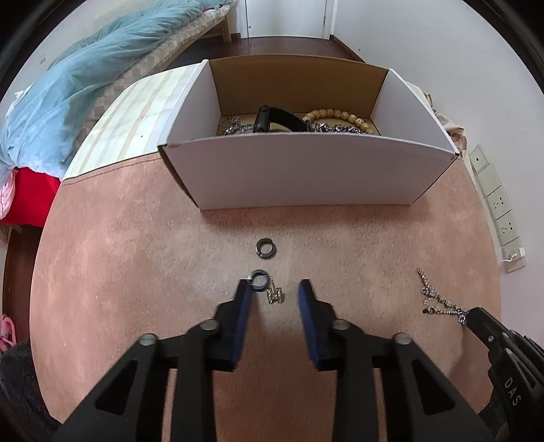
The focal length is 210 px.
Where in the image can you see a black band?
(277, 119)

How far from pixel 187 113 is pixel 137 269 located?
11.7cm

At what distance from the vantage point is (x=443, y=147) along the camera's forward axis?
9.8cm

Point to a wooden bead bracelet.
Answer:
(336,114)

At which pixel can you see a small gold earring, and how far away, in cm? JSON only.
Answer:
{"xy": [275, 295], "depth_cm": 12.7}

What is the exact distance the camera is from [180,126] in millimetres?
100

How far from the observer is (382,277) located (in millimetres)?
130

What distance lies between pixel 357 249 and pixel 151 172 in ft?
0.623

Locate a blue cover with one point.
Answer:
[78, 85]

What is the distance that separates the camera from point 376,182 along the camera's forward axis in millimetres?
124

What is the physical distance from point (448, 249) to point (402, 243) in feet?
0.183

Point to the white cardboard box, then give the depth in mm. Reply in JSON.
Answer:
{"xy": [306, 177], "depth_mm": 118}

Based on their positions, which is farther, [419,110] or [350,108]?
[350,108]

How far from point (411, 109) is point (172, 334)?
249mm

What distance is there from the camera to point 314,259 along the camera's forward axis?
0.137 meters

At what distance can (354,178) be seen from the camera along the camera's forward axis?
0.120m

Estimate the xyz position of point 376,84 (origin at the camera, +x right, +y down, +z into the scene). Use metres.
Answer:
(0.105, -0.148, 0.153)

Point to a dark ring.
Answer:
(259,279)

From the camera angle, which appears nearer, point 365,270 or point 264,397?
point 264,397

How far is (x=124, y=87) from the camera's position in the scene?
325 millimetres

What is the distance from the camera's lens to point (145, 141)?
7.41 inches

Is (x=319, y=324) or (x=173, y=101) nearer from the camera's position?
(x=319, y=324)

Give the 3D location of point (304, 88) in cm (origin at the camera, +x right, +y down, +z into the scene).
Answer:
(3.1, -13.8, 16.7)
